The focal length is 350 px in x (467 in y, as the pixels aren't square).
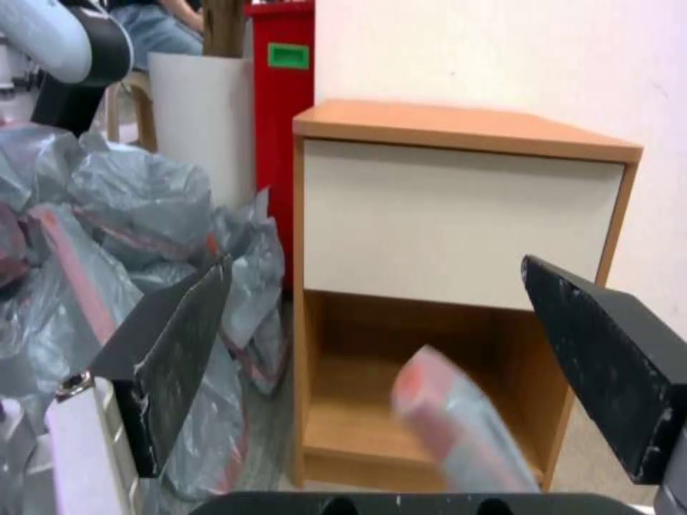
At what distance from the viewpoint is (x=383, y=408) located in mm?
607

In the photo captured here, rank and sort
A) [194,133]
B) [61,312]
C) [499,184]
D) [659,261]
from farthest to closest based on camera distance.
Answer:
[194,133] > [659,261] > [61,312] > [499,184]

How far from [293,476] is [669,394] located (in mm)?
591

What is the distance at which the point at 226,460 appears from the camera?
0.57 m

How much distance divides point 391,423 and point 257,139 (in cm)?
58.8

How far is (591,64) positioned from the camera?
2.148 ft

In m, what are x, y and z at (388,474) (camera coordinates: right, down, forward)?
(0.071, 0.259, 0.556)

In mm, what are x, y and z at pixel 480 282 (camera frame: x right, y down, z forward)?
(170, 23, 436)

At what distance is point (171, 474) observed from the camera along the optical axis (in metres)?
0.53

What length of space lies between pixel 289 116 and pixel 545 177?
0.61 m

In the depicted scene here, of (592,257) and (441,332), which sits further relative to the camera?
(441,332)

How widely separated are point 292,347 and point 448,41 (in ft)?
1.88

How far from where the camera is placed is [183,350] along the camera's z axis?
90 millimetres

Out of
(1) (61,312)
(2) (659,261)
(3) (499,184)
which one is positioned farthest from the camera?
(2) (659,261)

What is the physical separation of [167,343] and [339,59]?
0.69 metres

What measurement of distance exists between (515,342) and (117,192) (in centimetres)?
79.3

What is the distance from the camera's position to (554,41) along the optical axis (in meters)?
0.65

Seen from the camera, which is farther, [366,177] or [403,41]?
[403,41]

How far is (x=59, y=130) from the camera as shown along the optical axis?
82.7cm

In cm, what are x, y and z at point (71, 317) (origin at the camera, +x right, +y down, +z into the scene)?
(-41.2, 6.7, 52.5)

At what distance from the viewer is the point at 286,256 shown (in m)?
0.89

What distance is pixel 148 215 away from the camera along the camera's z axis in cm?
67.7

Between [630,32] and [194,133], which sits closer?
[630,32]
